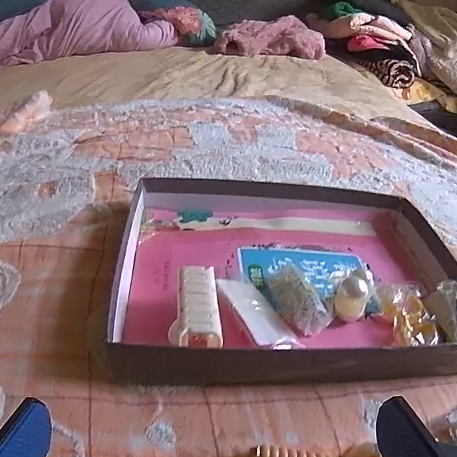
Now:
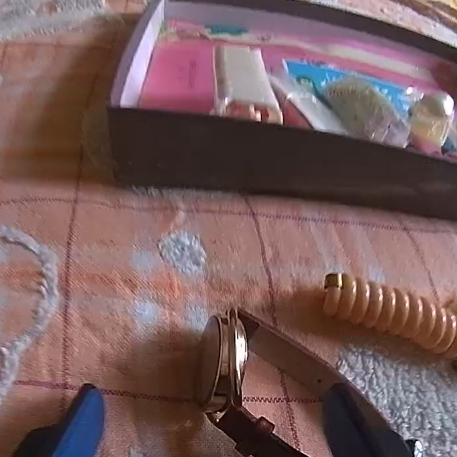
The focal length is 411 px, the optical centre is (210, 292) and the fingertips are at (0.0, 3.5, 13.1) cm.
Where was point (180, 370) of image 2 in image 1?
out of view
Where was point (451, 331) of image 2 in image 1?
out of view
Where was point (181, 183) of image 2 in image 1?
[159, 382]
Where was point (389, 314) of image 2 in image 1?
out of view
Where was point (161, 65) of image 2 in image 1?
[142, 269]
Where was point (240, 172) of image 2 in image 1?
[198, 374]
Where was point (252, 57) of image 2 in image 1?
[206, 278]
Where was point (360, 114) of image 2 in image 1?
[293, 303]
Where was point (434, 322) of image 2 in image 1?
out of view
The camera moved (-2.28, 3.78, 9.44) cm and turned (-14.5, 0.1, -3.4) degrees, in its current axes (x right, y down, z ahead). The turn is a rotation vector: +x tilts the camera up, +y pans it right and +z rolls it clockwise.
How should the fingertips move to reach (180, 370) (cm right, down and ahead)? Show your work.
In image 1: out of view, so can't triangulate
Estimated depth ≈ 13.3 cm
Right of the camera = (x - centre x) * depth / focal length = (180 - 210) * 13.3 / 411 = -1.0 cm
Down from the camera = (y - centre y) * depth / focal length = (370 - 292) * 13.3 / 411 = 2.5 cm
Offset = (right, down, depth) - fingertips = (-1.0, 2.5, 13.3) - (0.0, 3.5, 13.1) = (-1.0, -1.0, 0.2) cm
If I closed now, would that point be between the fingertips? yes
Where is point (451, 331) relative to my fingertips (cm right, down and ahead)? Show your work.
In image 1: out of view, so can't triangulate
Estimated depth ≈ 13.8 cm
Right of the camera ≈ 9.3 cm
Down from the camera ≈ 1.5 cm
Offset = (right, down, depth) - fingertips = (9.3, 1.5, 13.8) - (0.0, 3.5, 13.1) = (9.3, -2.0, 0.7) cm
If I closed now, would that point be between the fingertips? no
